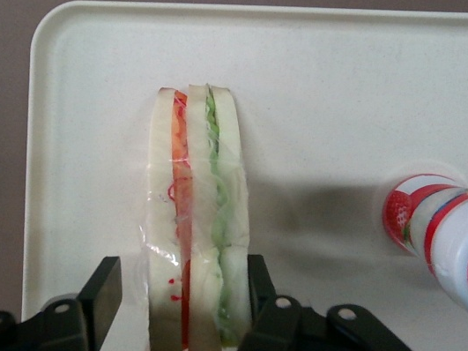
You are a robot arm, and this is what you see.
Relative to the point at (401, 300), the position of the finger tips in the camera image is higher.
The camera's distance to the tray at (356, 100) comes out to 0.208 m.
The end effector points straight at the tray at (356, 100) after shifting 0.105 m to the right and 0.071 m up.
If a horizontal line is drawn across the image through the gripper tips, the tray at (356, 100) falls above it.
